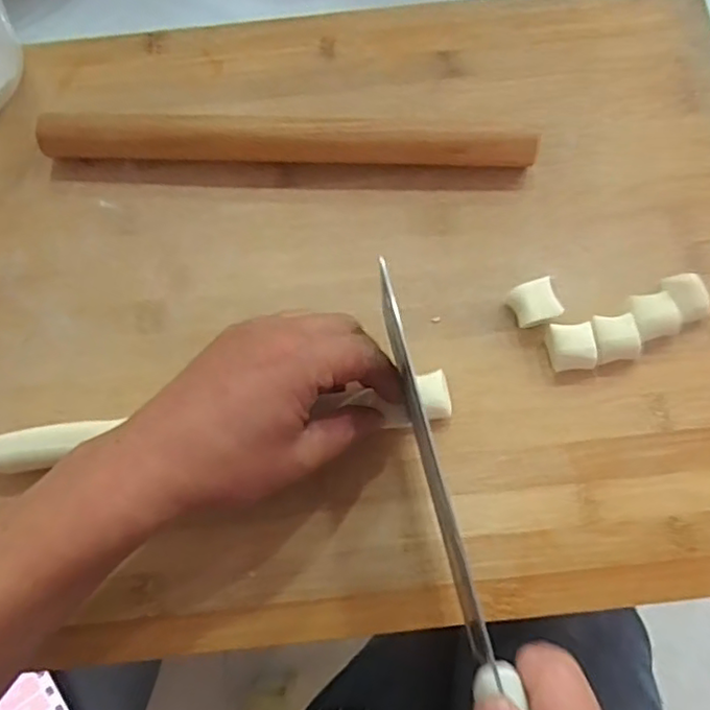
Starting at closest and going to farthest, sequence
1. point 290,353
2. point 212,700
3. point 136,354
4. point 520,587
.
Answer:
1. point 290,353
2. point 520,587
3. point 136,354
4. point 212,700

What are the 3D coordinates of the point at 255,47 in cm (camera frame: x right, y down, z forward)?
(-6.7, -20.5, 42.7)

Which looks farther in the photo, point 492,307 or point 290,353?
point 492,307

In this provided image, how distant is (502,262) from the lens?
383mm

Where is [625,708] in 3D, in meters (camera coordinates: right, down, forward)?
(0.182, 0.238, 0.431)

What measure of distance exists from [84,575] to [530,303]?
0.257 m

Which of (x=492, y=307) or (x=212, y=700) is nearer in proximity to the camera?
(x=492, y=307)

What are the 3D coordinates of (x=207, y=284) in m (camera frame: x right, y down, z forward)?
(-0.089, -0.043, 0.388)

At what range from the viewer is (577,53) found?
1.397 feet

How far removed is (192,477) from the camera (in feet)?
0.878

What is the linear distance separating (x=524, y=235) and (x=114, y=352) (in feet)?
0.828

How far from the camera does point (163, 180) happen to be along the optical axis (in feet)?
1.333

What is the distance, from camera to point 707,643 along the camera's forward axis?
3.293 feet

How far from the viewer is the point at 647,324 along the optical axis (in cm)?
35.1

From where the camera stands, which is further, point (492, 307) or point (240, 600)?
point (492, 307)

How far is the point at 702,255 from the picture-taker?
1.240ft

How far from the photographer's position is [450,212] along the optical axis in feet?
1.297

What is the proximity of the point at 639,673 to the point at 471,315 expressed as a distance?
0.926 ft

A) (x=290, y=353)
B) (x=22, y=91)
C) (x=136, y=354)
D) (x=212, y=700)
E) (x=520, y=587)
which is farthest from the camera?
(x=212, y=700)

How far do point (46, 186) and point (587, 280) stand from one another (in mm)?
338

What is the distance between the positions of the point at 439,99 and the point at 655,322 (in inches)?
7.74

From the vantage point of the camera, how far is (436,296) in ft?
1.251

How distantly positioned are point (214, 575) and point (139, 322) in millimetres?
151
